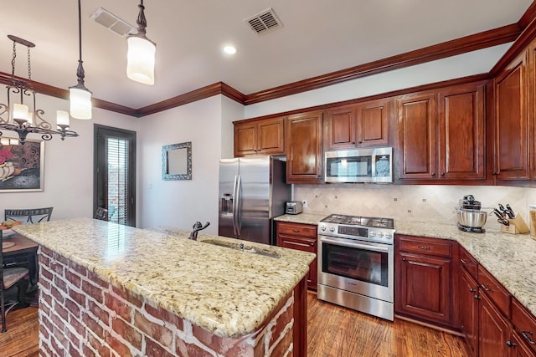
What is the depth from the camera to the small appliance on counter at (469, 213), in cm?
214.1
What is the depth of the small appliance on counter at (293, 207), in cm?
322.5
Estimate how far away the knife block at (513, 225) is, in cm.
203.9
